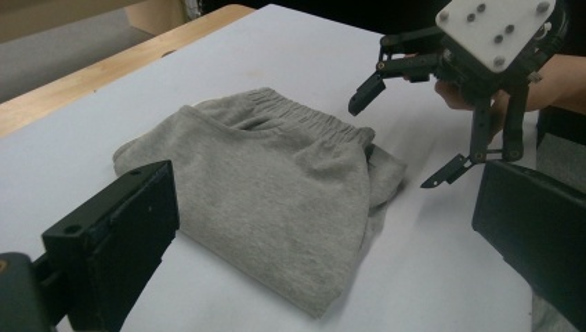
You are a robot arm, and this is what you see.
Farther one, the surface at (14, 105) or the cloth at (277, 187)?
Of the surface at (14, 105) and the cloth at (277, 187), the one sitting further away is the surface at (14, 105).
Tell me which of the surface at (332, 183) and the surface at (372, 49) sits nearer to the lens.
Between the surface at (332, 183) and the surface at (372, 49), the one more in the foreground is the surface at (332, 183).
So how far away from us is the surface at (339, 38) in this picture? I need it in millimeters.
The depth of the surface at (339, 38) is 517 millimeters.
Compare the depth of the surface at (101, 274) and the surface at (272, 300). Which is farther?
From the camera's viewpoint, the farther of the surface at (101, 274) and the surface at (272, 300) is the surface at (272, 300).
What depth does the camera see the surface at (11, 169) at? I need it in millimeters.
Along the camera's viewing axis, the surface at (11, 169) is 288 millimeters out.
